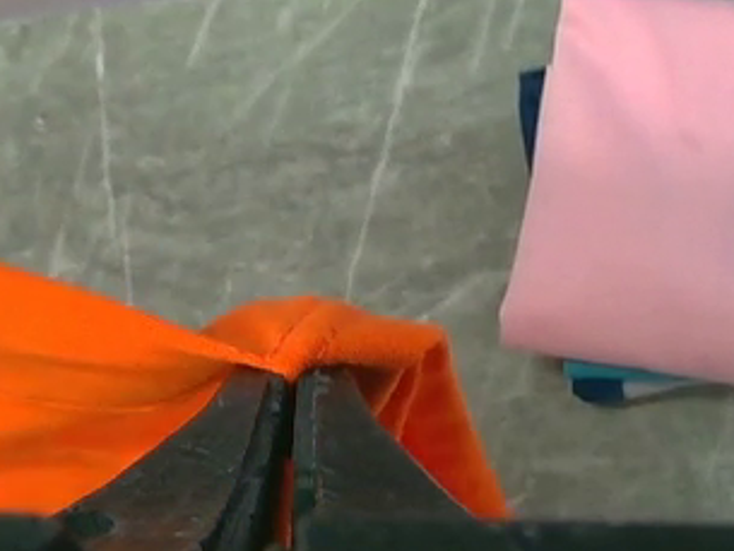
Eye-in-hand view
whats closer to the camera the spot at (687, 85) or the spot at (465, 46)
the spot at (687, 85)

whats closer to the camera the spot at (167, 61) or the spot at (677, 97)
the spot at (677, 97)

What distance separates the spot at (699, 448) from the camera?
approximately 49.7 centimetres

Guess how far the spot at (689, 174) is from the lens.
approximately 46.3 centimetres

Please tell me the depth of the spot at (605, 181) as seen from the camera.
approximately 47.2 centimetres

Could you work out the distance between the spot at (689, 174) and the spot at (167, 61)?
approximately 35.3 centimetres

